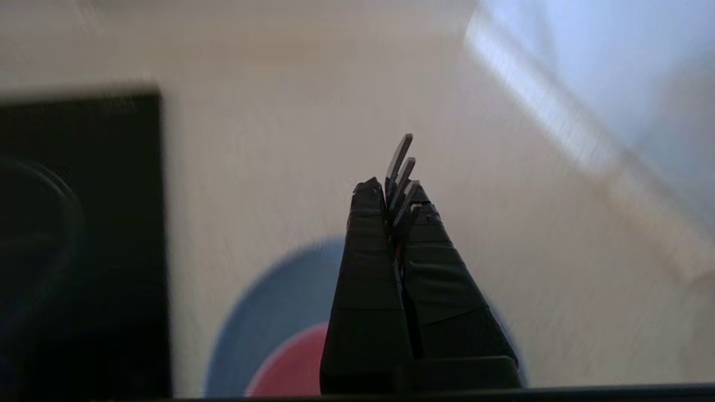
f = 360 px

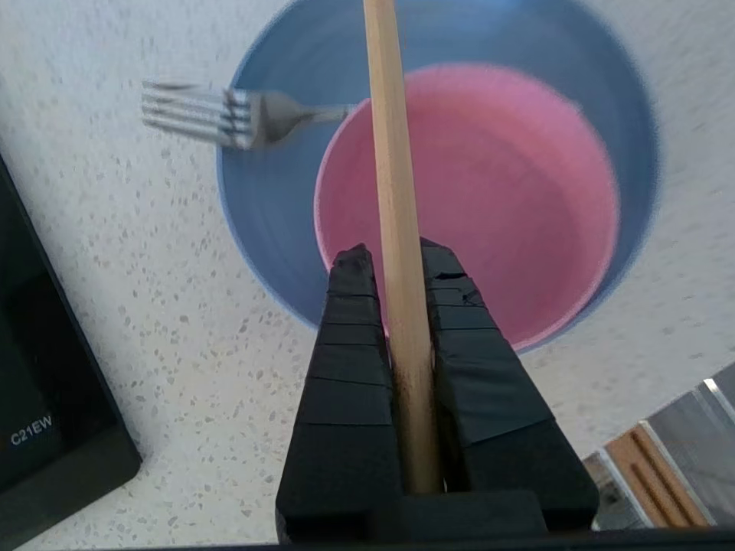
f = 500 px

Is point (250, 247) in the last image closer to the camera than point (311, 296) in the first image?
yep
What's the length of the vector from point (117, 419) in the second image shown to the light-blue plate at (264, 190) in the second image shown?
5.1 inches
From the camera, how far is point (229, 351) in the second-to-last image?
9.5 inches
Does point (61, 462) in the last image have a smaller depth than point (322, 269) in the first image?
yep
